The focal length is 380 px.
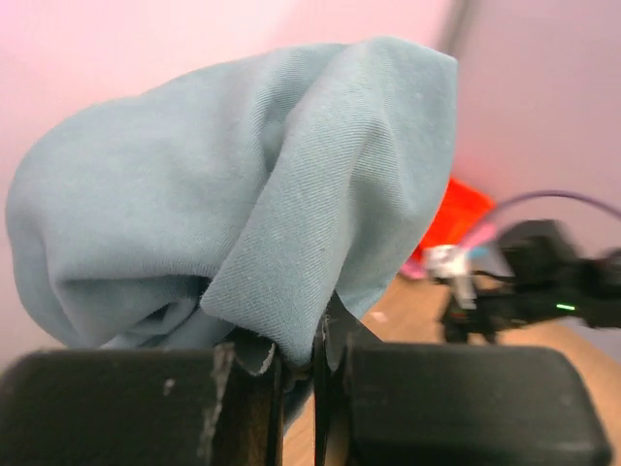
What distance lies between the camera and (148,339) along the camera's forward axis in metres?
0.136

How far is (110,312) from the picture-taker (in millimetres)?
130

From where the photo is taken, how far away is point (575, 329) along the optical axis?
825 millimetres

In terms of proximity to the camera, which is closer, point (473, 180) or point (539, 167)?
point (539, 167)

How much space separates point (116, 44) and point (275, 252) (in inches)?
14.89

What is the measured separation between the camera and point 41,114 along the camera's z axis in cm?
35.6

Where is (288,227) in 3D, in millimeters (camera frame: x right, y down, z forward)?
(-6, -2, 100)

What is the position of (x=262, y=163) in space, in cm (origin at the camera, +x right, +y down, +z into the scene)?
(-1.6, -2.4, 12.7)

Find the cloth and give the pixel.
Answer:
(243, 214)

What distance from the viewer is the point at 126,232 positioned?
0.396 ft

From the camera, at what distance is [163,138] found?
142 millimetres

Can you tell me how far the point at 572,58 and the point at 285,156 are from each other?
29.45 inches

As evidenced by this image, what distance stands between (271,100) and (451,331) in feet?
1.418

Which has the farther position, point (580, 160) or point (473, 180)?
point (473, 180)

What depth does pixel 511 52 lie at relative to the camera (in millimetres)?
697

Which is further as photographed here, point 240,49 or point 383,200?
point 240,49

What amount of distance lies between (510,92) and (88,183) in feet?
2.617

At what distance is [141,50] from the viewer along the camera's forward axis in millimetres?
388
